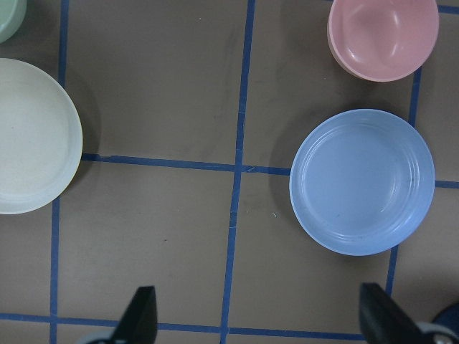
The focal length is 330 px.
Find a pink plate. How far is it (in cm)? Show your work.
Position in the image: (381, 39)
Opposite edges: (328, 40), (435, 40)
Apparent size = 435 - 328 = 107 px
Actual size ≈ 13.6 cm
Depth = focal length · actual size / apparent size = 330 · 13.6 / 107 = 41.9 cm
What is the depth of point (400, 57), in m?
0.44
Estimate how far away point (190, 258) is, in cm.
47.7
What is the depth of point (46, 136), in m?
0.44
